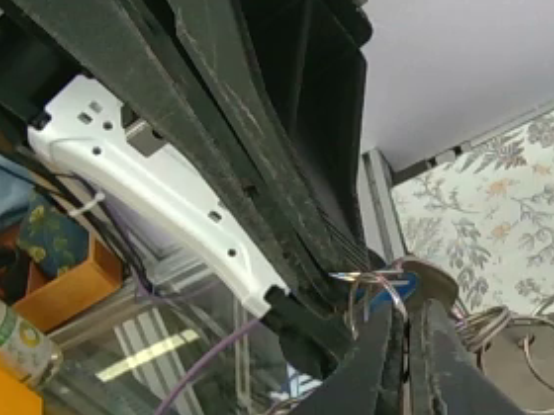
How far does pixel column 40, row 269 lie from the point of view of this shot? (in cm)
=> Around 95.6 centimeters
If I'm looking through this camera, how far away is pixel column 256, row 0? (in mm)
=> Around 195 millimeters
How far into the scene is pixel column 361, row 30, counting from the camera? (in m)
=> Around 0.211 meters
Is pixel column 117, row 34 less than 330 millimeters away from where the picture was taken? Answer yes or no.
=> Yes
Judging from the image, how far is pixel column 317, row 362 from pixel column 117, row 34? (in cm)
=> Around 40.3 centimeters
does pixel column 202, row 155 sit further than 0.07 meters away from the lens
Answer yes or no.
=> Yes
